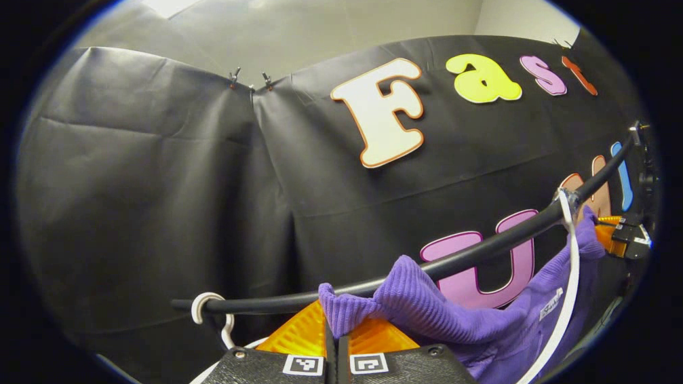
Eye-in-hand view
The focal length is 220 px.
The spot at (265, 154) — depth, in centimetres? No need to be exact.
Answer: Around 57 centimetres
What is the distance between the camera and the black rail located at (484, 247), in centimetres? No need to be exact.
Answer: Around 12 centimetres
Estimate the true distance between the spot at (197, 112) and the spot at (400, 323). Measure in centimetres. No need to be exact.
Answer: Around 60 centimetres
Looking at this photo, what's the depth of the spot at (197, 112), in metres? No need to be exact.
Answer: Around 0.43 metres
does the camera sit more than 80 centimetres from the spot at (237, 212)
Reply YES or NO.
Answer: NO
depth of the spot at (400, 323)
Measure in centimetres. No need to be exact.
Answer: Around 11 centimetres
